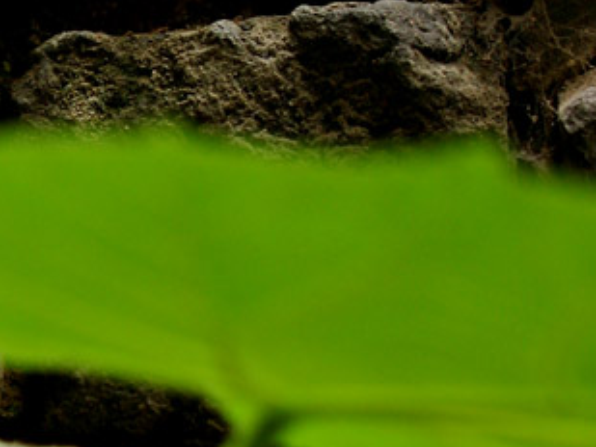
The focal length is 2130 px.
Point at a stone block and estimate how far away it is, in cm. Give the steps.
Pixel: (282, 74)
Edges: (16, 85), (502, 70)
Apparent span = √((502 − 16)² + (85 − 70)²) = 486 px
Real span ≈ 23.6 cm
Depth = focal length × real span / apparent span = 2130 × 23.6 / 486 = 103.4 cm
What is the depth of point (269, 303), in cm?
54.2
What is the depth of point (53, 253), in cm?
53.7
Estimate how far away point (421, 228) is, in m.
0.527
